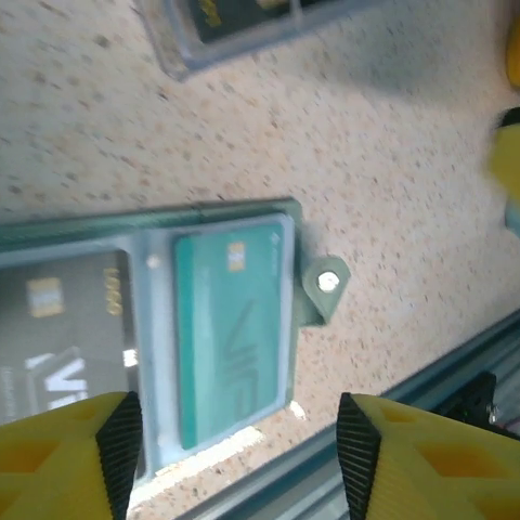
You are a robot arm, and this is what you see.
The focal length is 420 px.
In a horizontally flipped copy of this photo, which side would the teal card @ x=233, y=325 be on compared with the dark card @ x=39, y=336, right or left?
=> Left
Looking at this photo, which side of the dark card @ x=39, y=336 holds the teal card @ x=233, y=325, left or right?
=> Right
